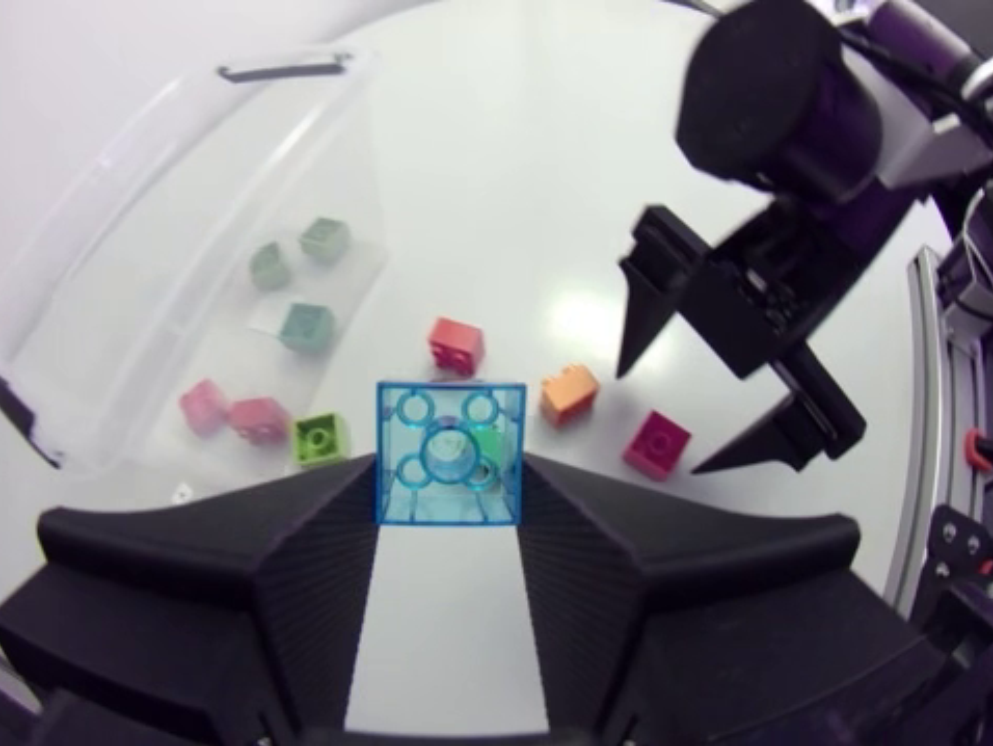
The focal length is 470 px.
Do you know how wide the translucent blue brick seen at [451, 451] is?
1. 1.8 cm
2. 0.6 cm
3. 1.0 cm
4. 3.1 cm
4
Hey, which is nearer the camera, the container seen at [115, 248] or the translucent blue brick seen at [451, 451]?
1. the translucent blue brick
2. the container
1
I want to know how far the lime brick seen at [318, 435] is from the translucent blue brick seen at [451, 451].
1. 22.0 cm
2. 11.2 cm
1
